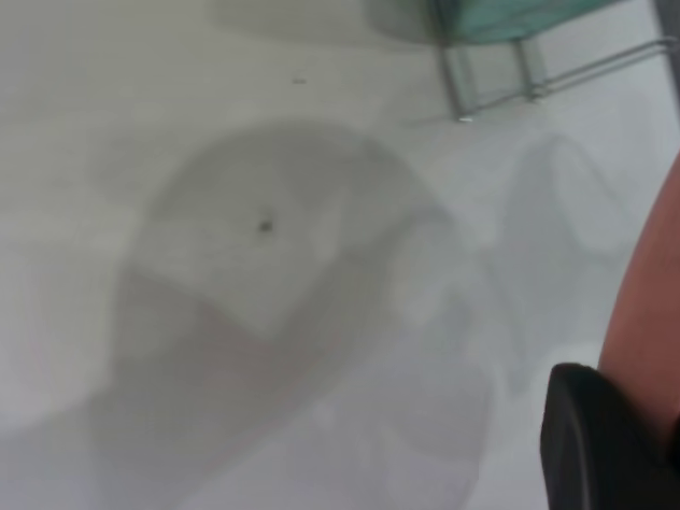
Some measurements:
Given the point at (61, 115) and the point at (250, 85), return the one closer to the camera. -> The point at (61, 115)
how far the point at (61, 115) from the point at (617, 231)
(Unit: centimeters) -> 42.5 cm
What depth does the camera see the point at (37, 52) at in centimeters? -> 20.2 cm
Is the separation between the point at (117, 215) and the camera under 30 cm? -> Yep
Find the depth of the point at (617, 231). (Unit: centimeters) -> 50.7 cm
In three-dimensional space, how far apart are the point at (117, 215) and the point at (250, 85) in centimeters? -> 8.0 cm
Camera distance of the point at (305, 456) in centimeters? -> 25.4 cm
